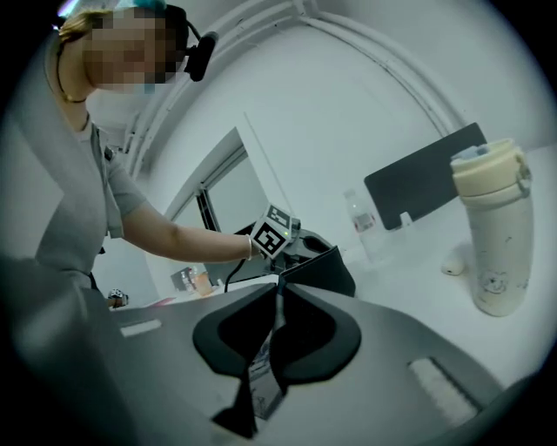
[request] For this image, determine the depth of the spot at pixel (375, 288).
[reply] About 22.8 cm.
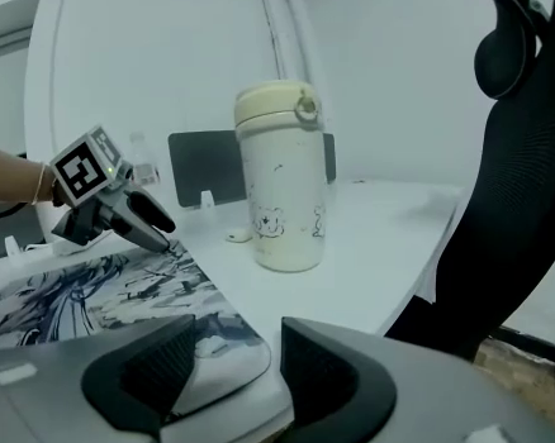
[request] For this image, determine the depth of the spot at pixel (287, 94).
[reply] About 13.9 cm.
